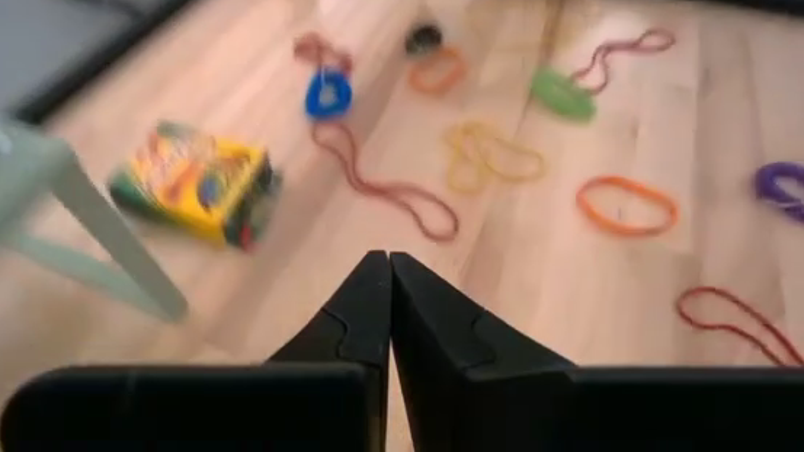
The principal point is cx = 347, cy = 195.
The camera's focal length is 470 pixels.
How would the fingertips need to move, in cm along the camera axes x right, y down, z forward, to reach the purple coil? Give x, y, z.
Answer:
(32.0, -3.8, 24.2)
